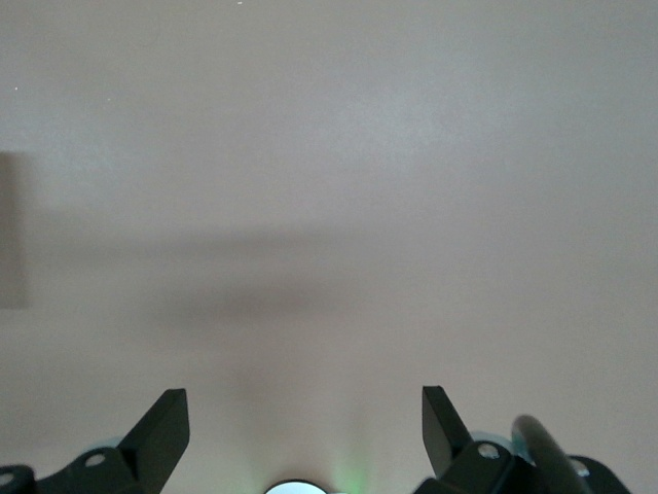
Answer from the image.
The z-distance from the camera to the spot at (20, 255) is 65.0 centimetres.
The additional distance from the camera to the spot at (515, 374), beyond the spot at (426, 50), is 9.5 centimetres.
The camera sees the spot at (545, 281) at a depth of 63.6 centimetres.
